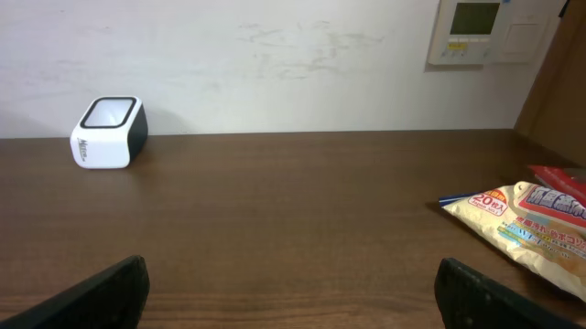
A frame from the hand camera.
What distance is the packet at <526, 216> from the robot's fingertips? Use a full sentence.

The gap between the jaw tips and the packet at <526, 216> is about 14.0 in.

